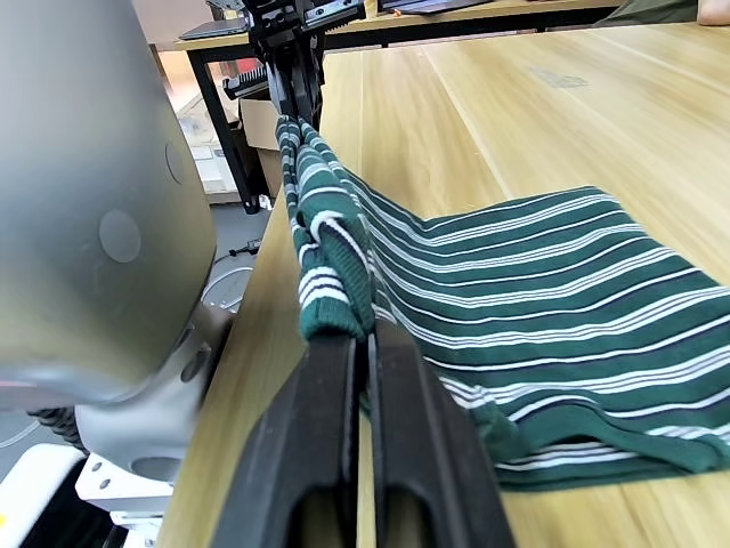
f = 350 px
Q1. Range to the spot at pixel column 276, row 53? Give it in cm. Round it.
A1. around 26 cm

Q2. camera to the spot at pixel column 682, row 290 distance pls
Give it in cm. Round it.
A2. around 20 cm

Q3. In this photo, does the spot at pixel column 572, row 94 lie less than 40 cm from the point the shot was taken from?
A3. no

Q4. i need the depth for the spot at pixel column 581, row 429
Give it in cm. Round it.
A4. around 16 cm

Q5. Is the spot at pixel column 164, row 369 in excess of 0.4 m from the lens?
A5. no

